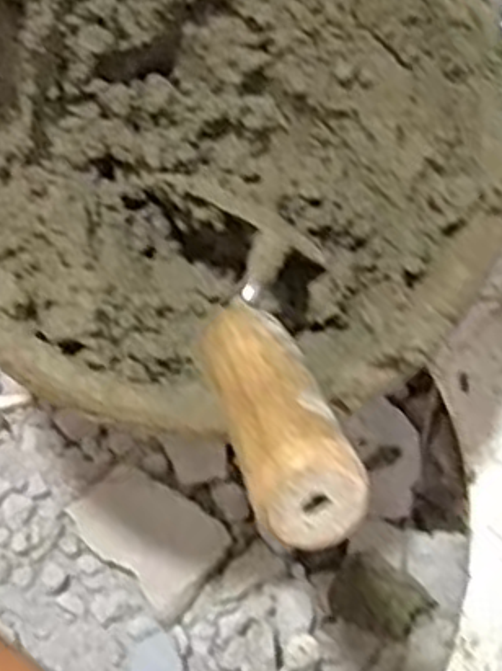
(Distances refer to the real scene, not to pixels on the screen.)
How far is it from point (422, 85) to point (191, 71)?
120mm

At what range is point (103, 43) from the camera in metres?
0.474

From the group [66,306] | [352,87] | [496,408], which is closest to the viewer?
[66,306]

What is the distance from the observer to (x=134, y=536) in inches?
22.09

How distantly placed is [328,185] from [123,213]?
0.103 m

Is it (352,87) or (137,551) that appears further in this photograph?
(137,551)

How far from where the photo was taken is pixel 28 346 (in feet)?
1.251

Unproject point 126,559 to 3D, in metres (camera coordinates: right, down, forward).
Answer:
(-0.071, 0.127, 0.560)

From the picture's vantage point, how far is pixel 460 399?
558mm

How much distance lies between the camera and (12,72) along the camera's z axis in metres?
0.431

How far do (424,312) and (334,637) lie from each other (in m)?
0.232

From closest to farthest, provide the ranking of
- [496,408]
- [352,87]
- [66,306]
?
[66,306]
[352,87]
[496,408]

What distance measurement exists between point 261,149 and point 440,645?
0.277 metres

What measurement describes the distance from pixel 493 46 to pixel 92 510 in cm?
33.2

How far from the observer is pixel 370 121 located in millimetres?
455

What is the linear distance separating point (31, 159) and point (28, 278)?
0.064 metres

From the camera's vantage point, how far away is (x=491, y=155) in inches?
16.40

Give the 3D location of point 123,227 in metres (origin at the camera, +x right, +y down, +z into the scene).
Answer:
(-0.063, -0.053, 0.483)

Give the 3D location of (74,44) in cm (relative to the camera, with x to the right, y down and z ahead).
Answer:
(-8.5, -14.0, 46.5)

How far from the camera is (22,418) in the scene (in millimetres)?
585

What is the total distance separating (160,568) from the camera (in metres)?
0.555

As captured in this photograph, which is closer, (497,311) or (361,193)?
(361,193)
